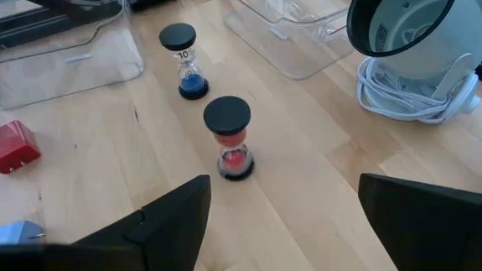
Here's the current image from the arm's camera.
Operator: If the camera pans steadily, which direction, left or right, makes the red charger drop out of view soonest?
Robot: right
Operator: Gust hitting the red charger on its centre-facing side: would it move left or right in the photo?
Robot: left
